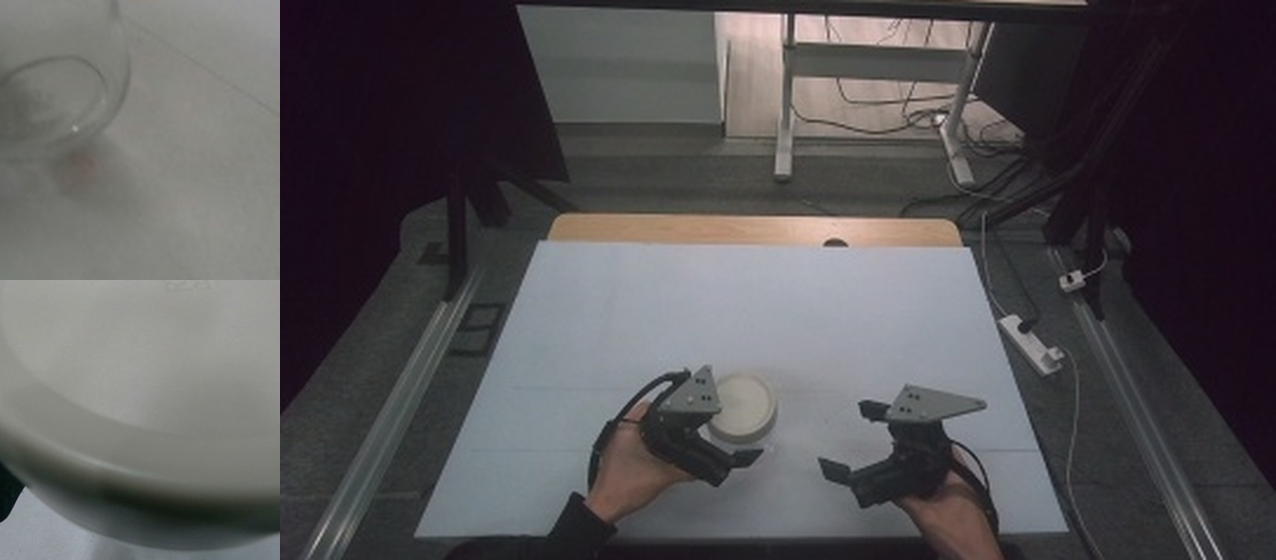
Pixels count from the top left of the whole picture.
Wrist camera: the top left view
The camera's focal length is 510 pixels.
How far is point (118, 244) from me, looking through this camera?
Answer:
Roughly 22.7 cm
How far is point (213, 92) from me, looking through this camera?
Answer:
Roughly 27.9 cm
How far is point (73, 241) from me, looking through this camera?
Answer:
Roughly 23.0 cm
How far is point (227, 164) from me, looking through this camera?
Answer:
Roughly 24.8 cm
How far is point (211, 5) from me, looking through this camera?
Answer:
Roughly 32.9 cm
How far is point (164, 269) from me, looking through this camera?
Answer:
Roughly 21.7 cm
